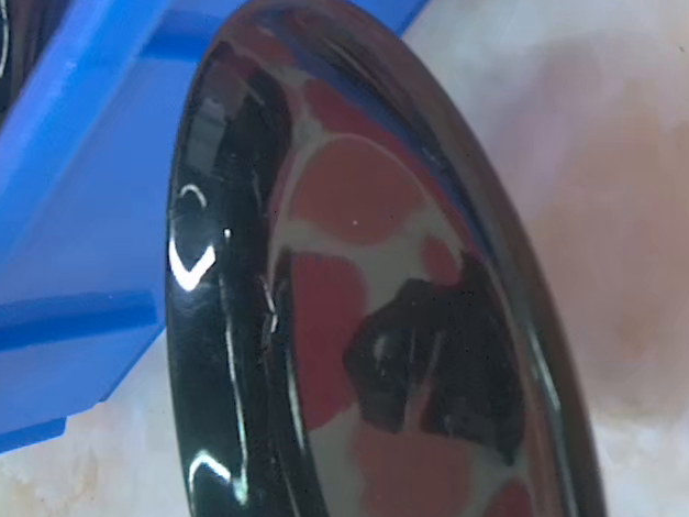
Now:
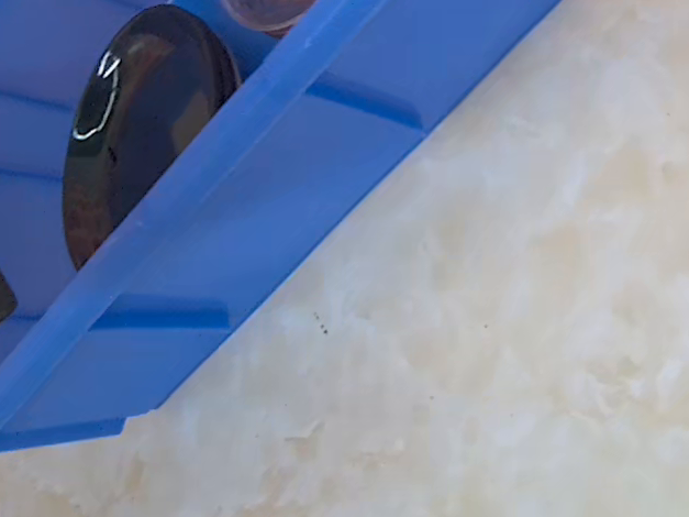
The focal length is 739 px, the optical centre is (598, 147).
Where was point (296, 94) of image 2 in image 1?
[127, 55]
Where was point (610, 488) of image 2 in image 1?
out of view
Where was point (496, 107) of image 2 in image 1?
[446, 40]
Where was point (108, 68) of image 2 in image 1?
out of view
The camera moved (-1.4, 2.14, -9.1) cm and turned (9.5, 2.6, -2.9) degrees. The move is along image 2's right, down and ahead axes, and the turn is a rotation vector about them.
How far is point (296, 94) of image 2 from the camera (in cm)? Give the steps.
Same point in image 1: (127, 55)
Lens distortion: small
Corrected for the turn = (127, 55) rotated by (-9.5, -2.6, 2.9) degrees = (86, 152)
Disparity in x = 86 - 296 = -210 px
Pixels from centre = 86 - 598 = -512 px
Depth = (focal length × move right - pixels from centre × move ahead) / disparity = (739 × (-1.4) - (-512) × (-9.1)) / (-210) = (-1034.6 - 4659.2) / (-210) = -5693.8 / (-210) = 27.1 cm
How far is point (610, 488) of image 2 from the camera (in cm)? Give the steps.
Same point in image 1: out of view, so can't triangulate
Depth ≈ 27.1 cm
